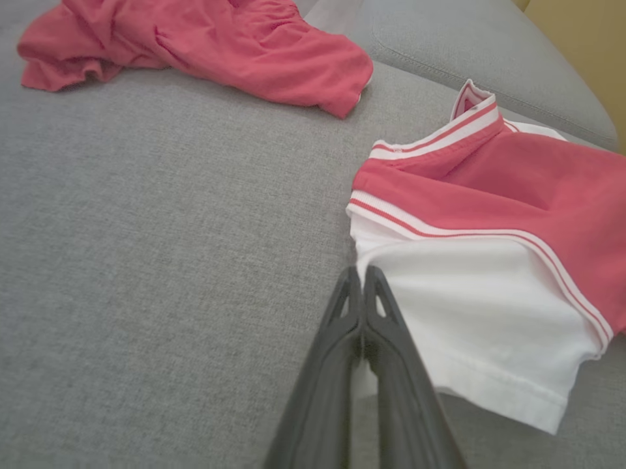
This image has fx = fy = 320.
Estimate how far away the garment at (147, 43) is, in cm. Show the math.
Real size ≈ 25.0 cm
Opposite edges: (25, 32), (371, 64)
Size in pixels = √((371 - 25)² + (64 - 32)²) = 347 px
Distance = focal length × real size / size in pixels = 320 × 25.0 / 347 = 23.1 cm
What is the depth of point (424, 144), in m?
0.209
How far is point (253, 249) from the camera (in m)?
0.165
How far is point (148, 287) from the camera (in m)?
0.142
